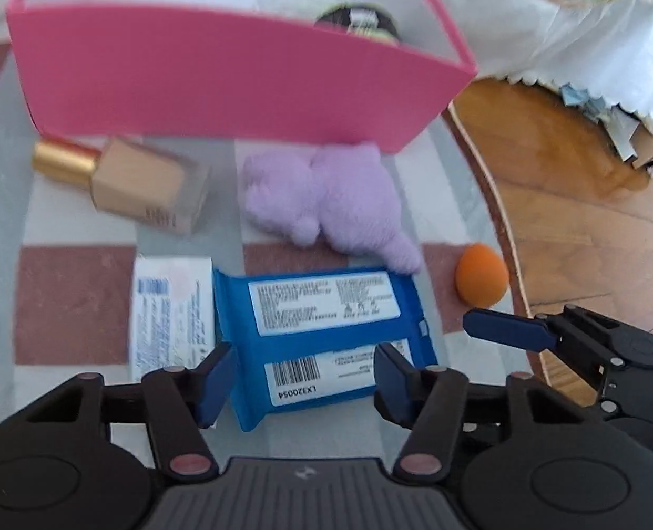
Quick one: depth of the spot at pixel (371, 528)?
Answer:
The estimated depth of the spot at pixel (371, 528) from the camera is 4.7 cm.
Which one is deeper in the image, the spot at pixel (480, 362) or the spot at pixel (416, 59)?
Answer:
Seen from the camera, of the spot at pixel (416, 59) and the spot at pixel (480, 362) the further one is the spot at pixel (480, 362).
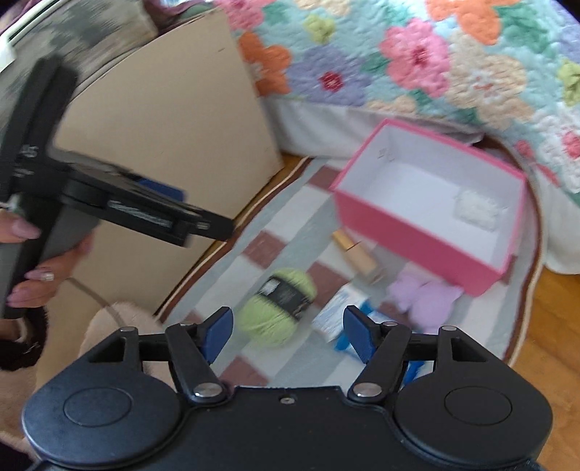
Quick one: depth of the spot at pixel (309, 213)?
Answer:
The estimated depth of the spot at pixel (309, 213) from the camera is 51.8 cm.
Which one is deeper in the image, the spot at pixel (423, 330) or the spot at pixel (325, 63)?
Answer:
Seen from the camera, of the spot at pixel (325, 63) and the spot at pixel (423, 330) the further one is the spot at pixel (325, 63).
